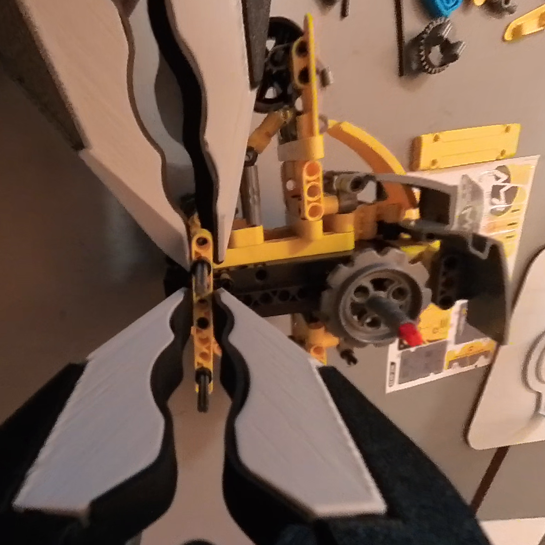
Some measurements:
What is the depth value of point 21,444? It's about 6.2 cm away.
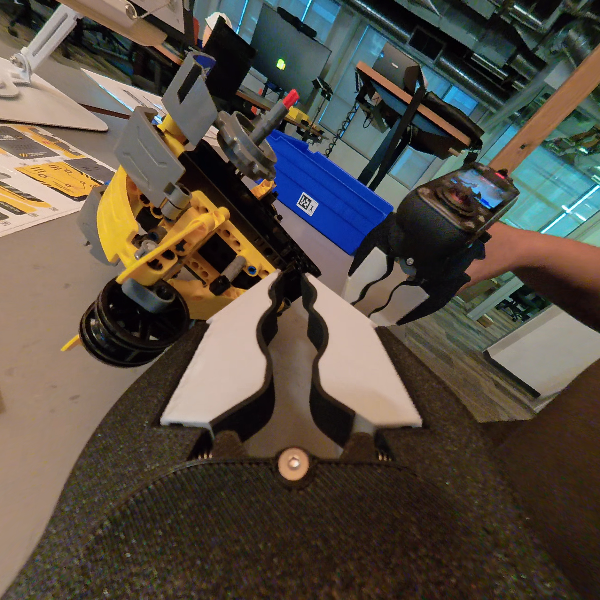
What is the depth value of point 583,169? It's about 435.7 cm away.
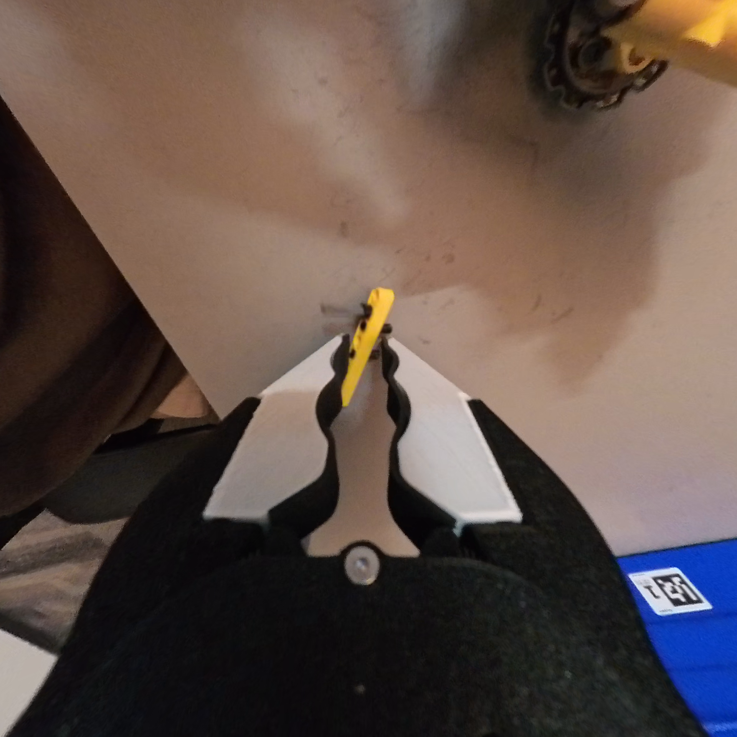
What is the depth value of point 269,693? It's about 3.9 cm away.
